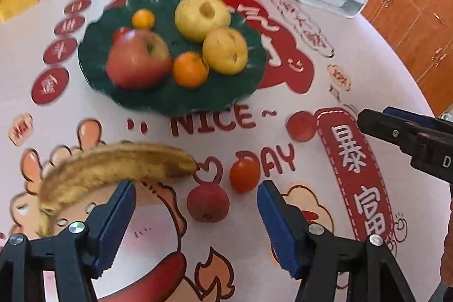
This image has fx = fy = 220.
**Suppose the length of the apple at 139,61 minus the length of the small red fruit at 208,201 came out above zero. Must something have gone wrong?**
no

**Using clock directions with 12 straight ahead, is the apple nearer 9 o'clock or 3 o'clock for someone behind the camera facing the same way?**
9 o'clock

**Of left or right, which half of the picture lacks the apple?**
right

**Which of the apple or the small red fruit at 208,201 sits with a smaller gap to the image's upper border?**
the apple

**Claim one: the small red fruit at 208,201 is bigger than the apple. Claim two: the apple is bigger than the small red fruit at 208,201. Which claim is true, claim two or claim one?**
claim two

